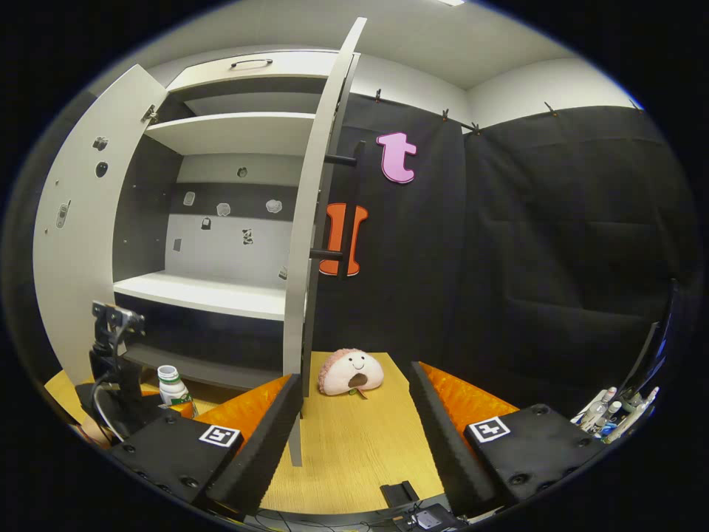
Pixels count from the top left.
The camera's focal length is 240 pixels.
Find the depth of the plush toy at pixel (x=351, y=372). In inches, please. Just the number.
25.4
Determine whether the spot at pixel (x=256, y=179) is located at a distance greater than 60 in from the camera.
no
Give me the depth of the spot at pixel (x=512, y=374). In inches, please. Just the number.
27.0
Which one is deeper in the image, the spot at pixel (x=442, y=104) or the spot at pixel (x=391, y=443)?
spot at pixel (x=442, y=104)
